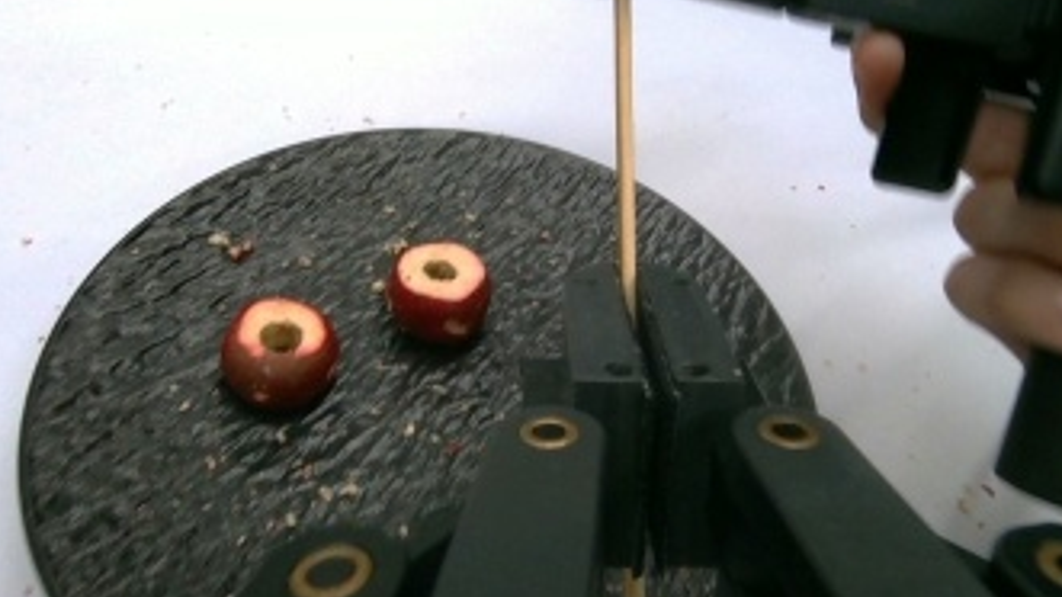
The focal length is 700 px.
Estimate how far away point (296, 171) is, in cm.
23.8
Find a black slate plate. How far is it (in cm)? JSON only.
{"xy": [171, 483], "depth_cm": 16.3}
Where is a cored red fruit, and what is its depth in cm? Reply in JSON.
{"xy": [280, 345], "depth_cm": 18.7}
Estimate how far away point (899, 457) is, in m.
0.227
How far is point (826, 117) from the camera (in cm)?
37.7
